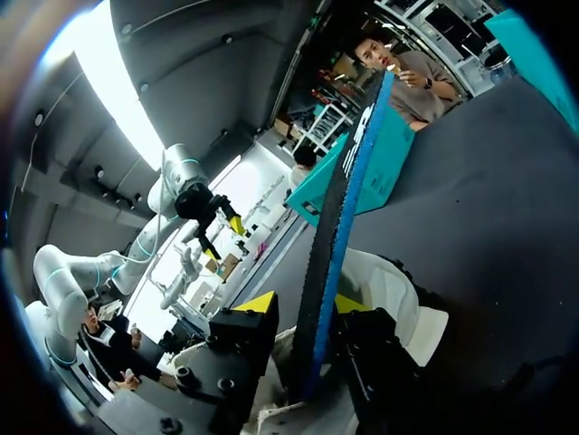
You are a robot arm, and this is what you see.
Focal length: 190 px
viewer distance to the shoe at column 399, row 290 - 12 cm
the spot at pixel column 283, row 181 z distance from camera - 445 cm
distant one of the spot at pixel column 452, row 321, the spot at pixel column 209, row 108 - The spot at pixel column 209, row 108
direct distance the shoe at column 399, row 290–the spot at pixel column 344, row 99 - 363 cm
the spot at pixel column 209, row 108 distance from the spot at pixel column 437, row 275 - 445 cm
measured depth of the spot at pixel column 176, row 159 - 44 cm
